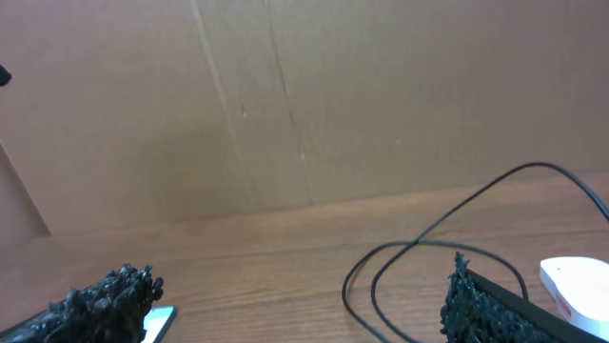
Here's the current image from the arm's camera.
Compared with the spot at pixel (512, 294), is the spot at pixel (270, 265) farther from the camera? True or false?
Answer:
true
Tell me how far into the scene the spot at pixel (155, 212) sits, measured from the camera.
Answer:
around 31.3 inches
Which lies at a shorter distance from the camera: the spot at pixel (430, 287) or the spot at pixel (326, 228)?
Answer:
the spot at pixel (430, 287)
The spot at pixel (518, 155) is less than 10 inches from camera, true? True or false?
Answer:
false
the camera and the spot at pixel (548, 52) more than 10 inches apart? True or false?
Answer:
true
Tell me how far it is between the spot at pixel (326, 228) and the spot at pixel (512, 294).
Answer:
around 20.1 inches
